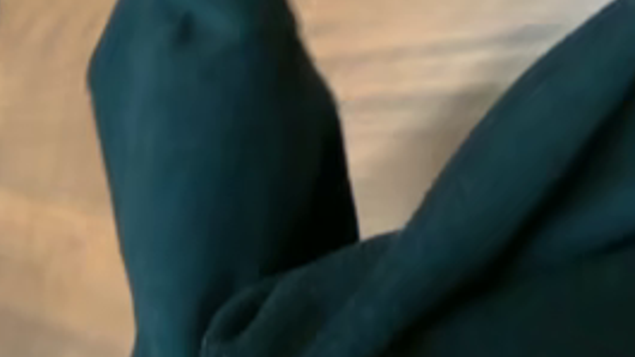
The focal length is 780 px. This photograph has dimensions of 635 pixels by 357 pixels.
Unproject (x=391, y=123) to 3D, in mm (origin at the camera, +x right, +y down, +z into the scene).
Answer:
(34, -27, 379)

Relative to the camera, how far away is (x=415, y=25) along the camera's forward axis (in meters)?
0.379

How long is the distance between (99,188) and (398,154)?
190mm

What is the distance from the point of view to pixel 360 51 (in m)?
0.391

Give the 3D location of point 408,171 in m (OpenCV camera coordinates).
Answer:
(0.042, -0.004, 0.373)

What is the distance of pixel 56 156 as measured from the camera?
47.9 centimetres

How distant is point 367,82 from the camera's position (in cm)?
38.7

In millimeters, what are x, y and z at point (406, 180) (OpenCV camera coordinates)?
(40, 1, 373)

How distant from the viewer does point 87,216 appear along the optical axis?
0.463m

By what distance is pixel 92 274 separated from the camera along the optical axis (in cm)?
45.6

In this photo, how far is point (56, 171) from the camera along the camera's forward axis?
478mm

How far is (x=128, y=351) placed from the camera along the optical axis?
1.436ft

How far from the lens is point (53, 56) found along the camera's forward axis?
0.491 metres
